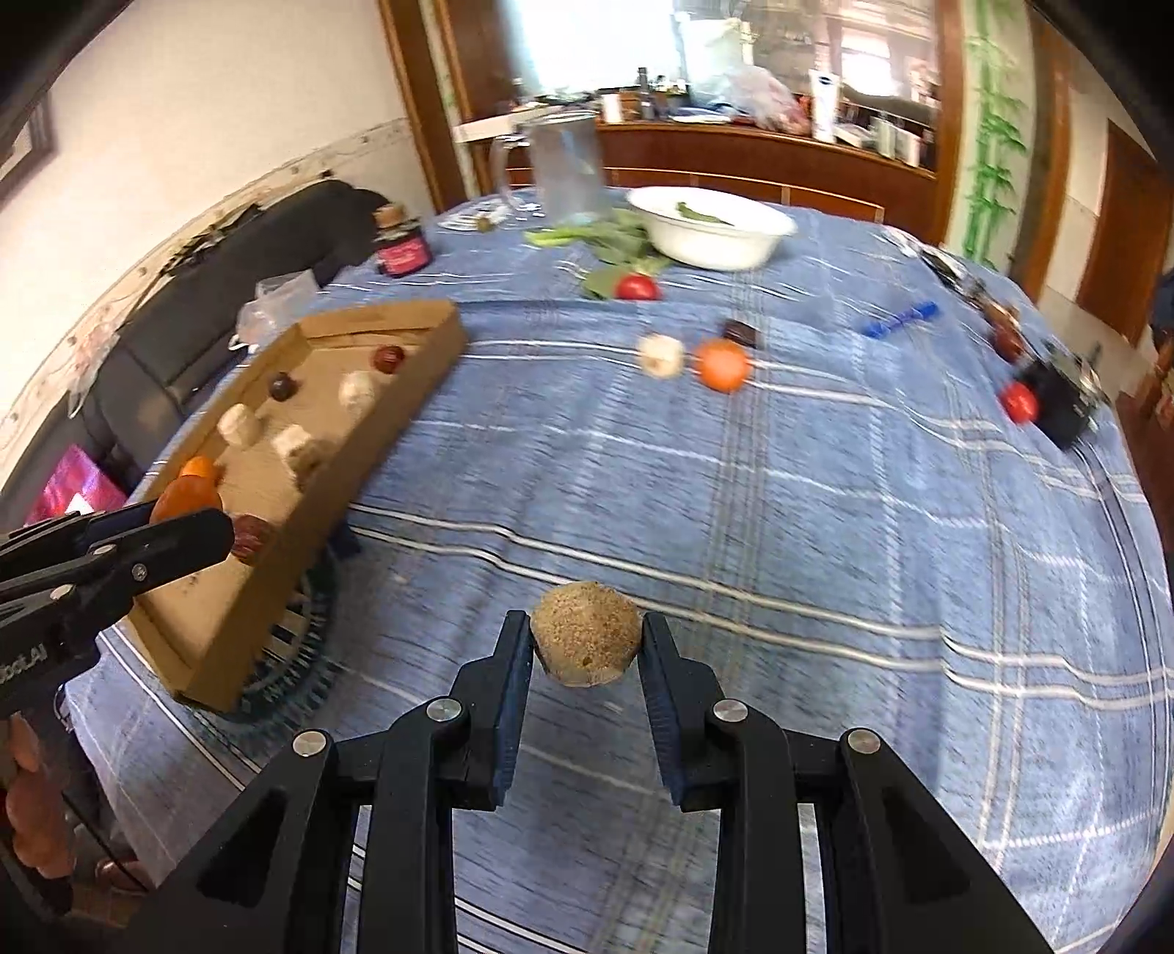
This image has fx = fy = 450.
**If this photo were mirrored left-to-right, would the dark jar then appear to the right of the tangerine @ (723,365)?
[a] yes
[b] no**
[a] yes

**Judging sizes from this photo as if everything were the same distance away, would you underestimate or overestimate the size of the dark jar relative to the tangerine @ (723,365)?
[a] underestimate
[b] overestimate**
[a] underestimate

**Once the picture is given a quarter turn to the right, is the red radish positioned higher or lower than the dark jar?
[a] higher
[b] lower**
[b] lower

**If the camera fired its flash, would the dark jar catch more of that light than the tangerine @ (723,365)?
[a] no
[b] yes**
[a] no

